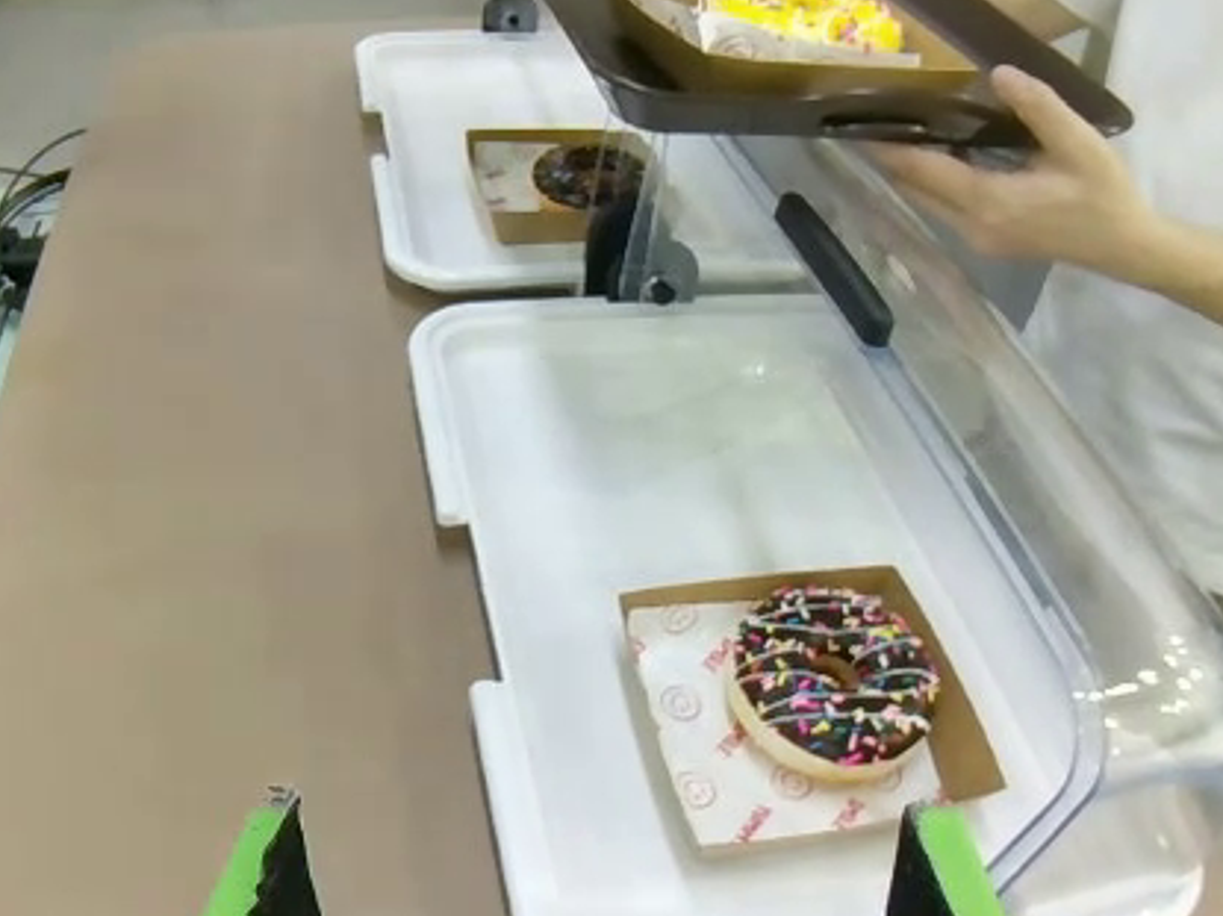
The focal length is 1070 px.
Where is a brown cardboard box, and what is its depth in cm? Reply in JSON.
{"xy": [523, 222], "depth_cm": 71.8}
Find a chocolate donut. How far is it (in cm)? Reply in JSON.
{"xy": [576, 175], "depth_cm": 76.5}
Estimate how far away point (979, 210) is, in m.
0.46
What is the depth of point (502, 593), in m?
0.50
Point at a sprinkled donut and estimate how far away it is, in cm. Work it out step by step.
Position in the image: (838, 684)
Edge pixels: (755, 608), (903, 756)
Apparent size = √((903 - 755)² + (756 - 608)²) = 209 px
Physical size ≈ 9.2 cm
Distance from the camera = focal length × physical size / apparent size = 1070 × 9.2 / 209 = 47.1 cm
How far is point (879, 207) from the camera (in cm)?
44.6
